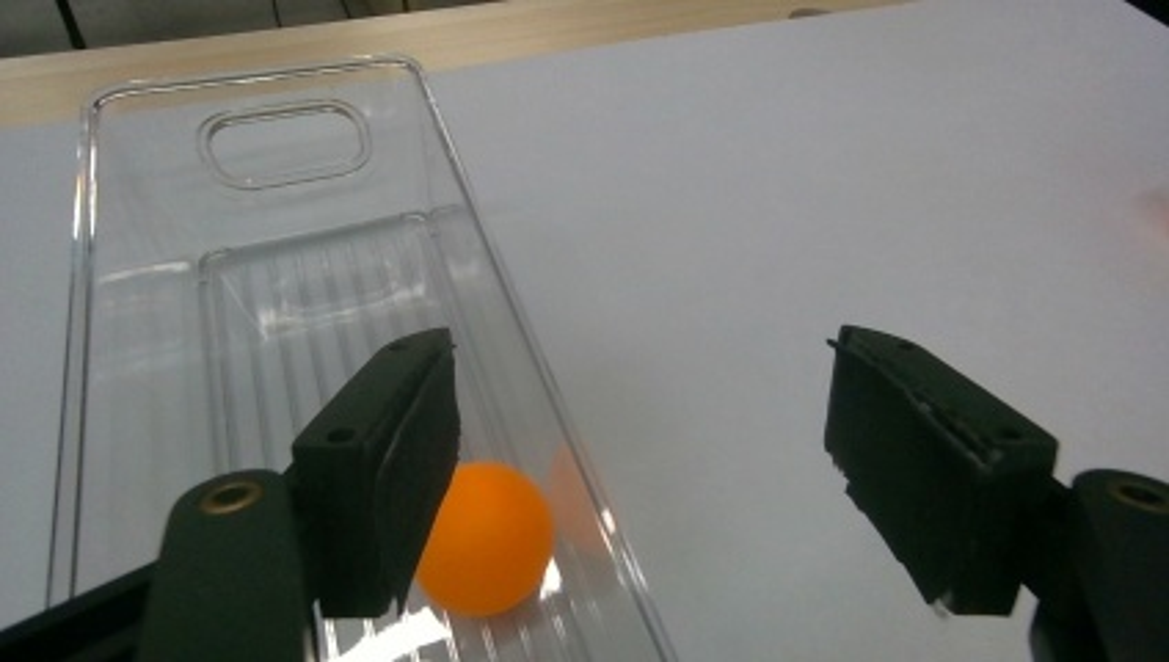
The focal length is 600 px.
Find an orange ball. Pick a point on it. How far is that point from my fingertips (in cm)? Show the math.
Where the fingertips would meet: at (635, 371), depth ≈ 11.4 cm
Orange ball: at (492, 539), depth ≈ 15.6 cm
Forward = object depth - fingertip depth = 15.6 - 11.4 = 4.2 cm
Right of the fingertips ≈ -3.4 cm
Down from the fingertips ≈ 4.7 cm
Straight-line distance = √(forward² + right² + down²) = √(4.2² + (-3.4)² + 4.7²) = 7.2 cm
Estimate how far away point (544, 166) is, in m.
0.293
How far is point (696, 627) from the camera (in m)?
0.181
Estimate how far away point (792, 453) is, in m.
0.219
